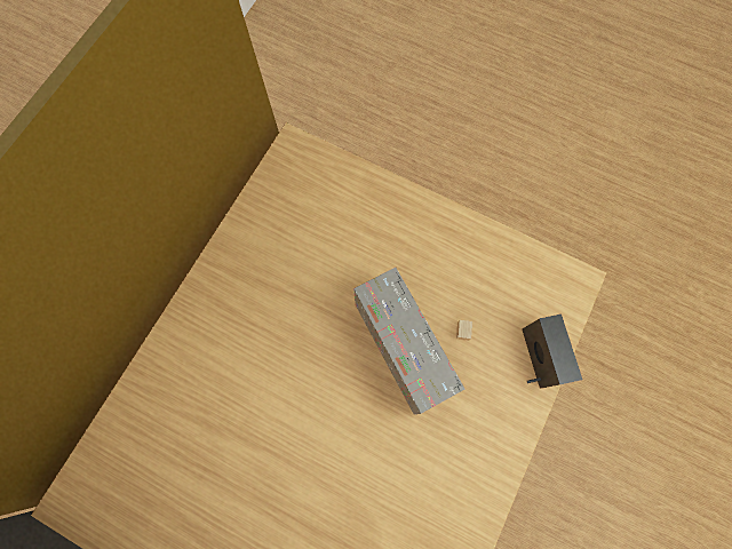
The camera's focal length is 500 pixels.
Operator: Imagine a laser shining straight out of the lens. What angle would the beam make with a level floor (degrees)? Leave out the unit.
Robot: 74
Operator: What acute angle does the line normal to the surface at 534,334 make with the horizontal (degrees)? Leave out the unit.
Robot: 0
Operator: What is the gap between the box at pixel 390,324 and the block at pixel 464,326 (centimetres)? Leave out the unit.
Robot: 6.1
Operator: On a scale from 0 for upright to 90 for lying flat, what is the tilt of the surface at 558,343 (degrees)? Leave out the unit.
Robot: 90
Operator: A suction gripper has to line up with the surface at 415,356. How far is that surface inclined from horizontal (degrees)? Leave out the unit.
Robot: 0
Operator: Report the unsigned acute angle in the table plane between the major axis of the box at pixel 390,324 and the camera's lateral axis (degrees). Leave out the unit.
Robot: 62
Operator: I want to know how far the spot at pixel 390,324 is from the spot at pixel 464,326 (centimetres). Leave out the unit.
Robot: 19.0
